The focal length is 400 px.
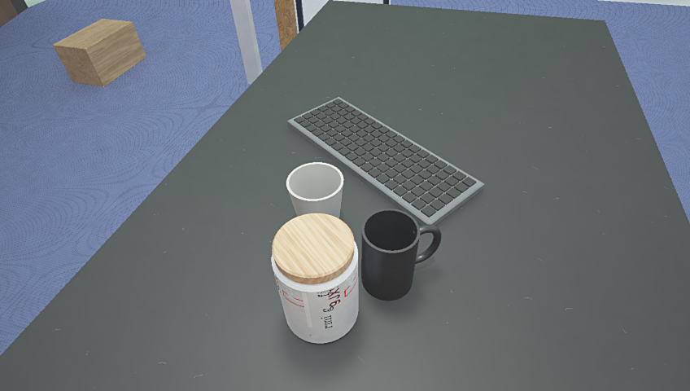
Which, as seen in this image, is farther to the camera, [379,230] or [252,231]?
[252,231]

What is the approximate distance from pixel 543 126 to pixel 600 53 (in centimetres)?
38.3

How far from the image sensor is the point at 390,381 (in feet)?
1.395

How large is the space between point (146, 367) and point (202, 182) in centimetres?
30.8

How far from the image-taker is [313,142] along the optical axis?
722 millimetres

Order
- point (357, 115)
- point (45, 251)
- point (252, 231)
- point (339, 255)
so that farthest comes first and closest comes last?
1. point (45, 251)
2. point (357, 115)
3. point (252, 231)
4. point (339, 255)

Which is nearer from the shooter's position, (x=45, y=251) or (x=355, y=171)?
(x=355, y=171)

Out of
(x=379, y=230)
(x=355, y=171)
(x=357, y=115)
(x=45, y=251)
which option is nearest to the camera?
(x=379, y=230)

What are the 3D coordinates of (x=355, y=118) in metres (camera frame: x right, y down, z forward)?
(0.021, -0.146, 0.756)

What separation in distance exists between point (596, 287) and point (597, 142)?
329 millimetres

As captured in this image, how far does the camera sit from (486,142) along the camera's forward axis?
0.720m

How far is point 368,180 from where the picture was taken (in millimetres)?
637

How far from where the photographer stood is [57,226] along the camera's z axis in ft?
6.195

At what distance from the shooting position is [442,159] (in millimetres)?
667

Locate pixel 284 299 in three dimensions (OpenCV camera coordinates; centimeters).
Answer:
(-6.3, 10.8, 41.4)

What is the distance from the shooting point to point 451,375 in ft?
1.405

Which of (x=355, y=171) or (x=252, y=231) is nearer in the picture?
(x=252, y=231)

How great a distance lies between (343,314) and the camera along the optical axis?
426 millimetres

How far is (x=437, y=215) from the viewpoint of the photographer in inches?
22.68

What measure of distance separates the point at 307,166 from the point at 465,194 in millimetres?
247

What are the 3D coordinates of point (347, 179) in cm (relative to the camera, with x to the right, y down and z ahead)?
(0.5, -2.6, 65.8)

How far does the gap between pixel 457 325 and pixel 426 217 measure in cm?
16.2

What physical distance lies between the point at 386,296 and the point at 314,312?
0.118 meters
